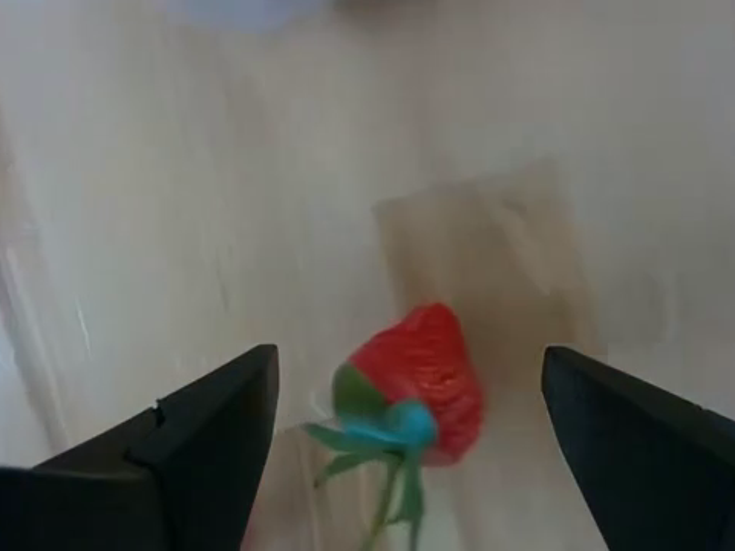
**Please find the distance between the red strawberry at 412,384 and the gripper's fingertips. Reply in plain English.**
Measured at the fingertips, my distance to the red strawberry at 412,384 is 1.4cm.

